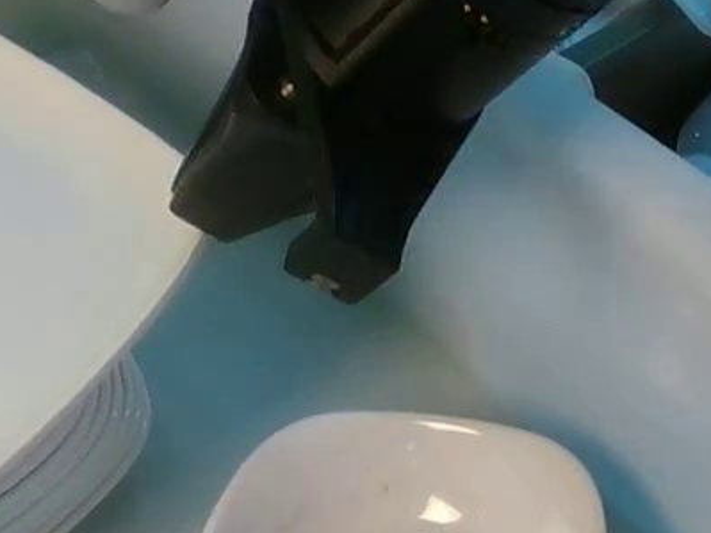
Question: Which of the two, pixel (x=15, y=211) or pixel (x=430, y=177), is further from the camera?
A. pixel (x=430, y=177) B. pixel (x=15, y=211)
Answer: B

Question: Based on this photo, what's the distance between pixel (x=631, y=147) and pixel (x=175, y=114)?
A. 15.0 cm B. 31.4 cm C. 10.3 cm D. 21.7 cm
Answer: B

Question: what is distance of pixel (x=401, y=378) to the camera
A. 58.4 cm B. 125.4 cm C. 27.2 cm
Answer: A

